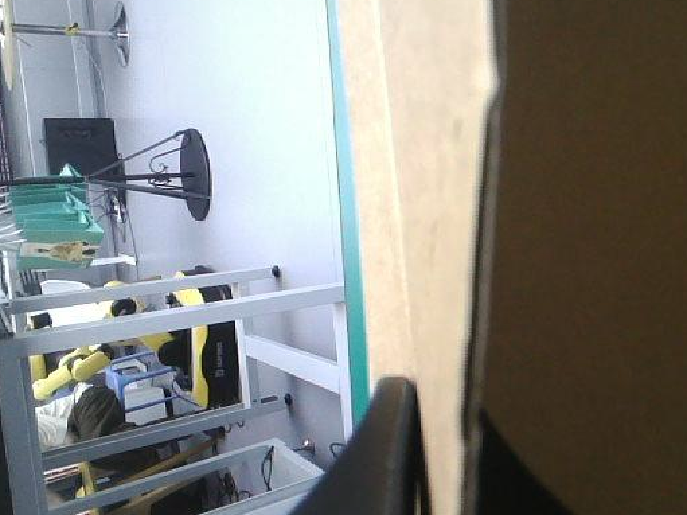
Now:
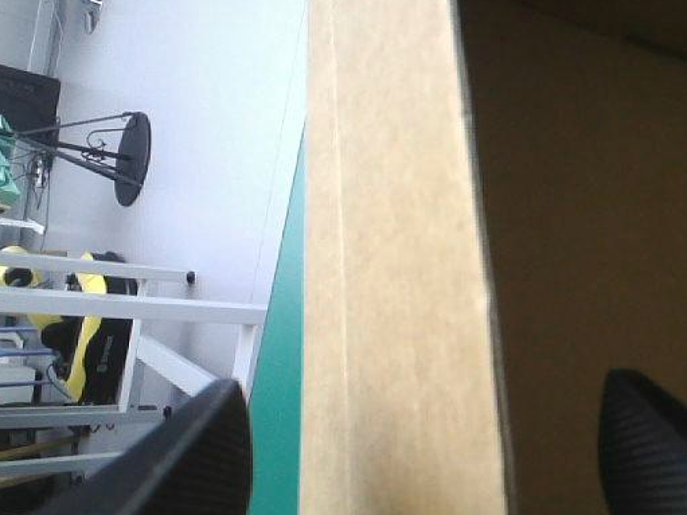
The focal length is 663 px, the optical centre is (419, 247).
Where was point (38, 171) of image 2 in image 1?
[115, 208]
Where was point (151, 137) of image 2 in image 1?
[206, 150]
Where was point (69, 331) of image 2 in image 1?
[181, 346]
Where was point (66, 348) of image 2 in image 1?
[183, 362]
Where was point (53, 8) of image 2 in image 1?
[86, 53]
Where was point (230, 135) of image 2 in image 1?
[277, 126]
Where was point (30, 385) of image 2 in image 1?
[161, 402]
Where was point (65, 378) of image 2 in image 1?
[189, 389]
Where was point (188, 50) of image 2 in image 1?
[217, 55]
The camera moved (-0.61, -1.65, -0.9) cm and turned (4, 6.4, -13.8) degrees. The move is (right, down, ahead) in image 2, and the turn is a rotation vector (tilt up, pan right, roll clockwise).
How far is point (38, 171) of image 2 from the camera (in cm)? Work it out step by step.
In image 1: (115, 208)
Lens distortion: small
Corrected for the turn = (115, 208) rotated by (-4, -6.4, 13.8) degrees = (37, 169)
Parallax in y = 169 - 171 = -2 px, too small to triangulate
Estimated depth: about 473.4 cm
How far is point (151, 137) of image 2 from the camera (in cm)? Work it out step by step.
In image 1: (206, 150)
Lens distortion: small
Corrected for the turn = (206, 150) rotated by (-4, -6.4, 13.8) degrees = (150, 135)
Parallax in y = 135 - 137 = -2 px, too small to triangulate
Estimated depth: about 335.5 cm
